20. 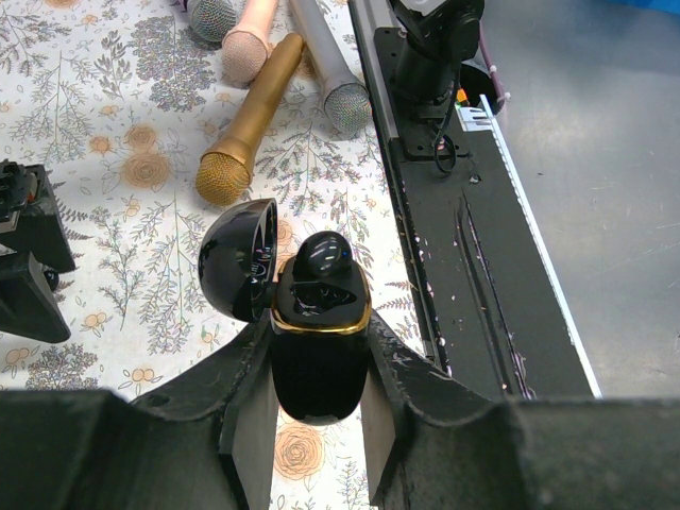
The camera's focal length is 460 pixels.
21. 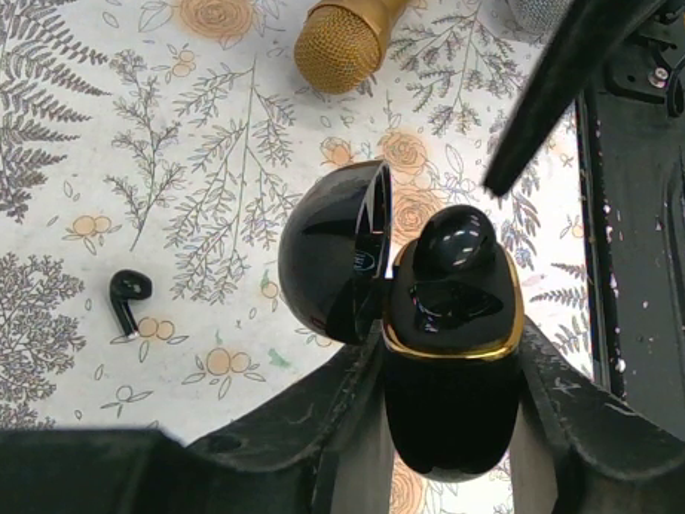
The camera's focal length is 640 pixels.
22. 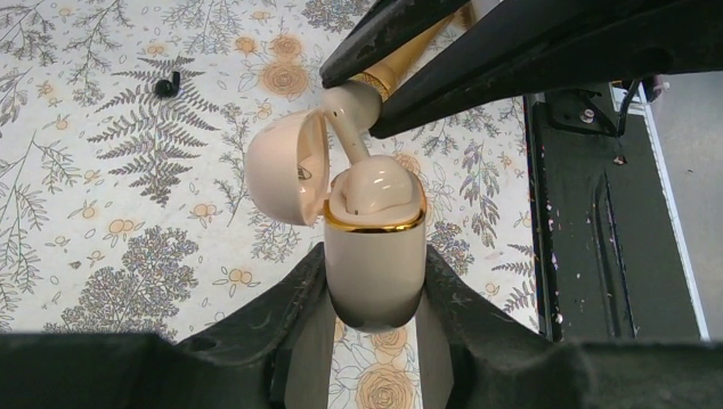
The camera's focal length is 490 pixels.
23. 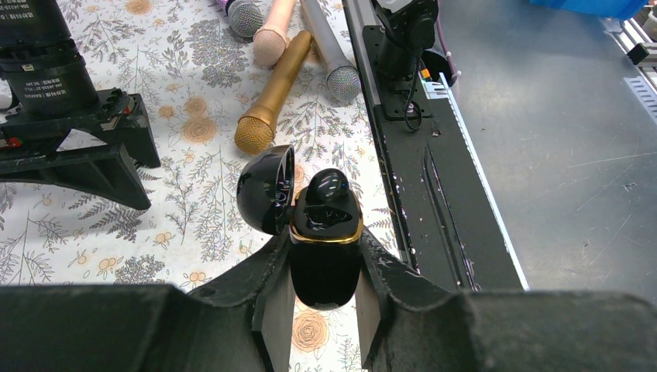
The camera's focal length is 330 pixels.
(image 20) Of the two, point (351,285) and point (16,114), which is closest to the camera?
Point (351,285).
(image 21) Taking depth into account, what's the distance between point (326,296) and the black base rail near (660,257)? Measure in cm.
33.9 centimeters.
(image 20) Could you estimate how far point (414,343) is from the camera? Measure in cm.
39.0 centimeters.
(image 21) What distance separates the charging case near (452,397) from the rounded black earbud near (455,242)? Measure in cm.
2.9 centimeters.
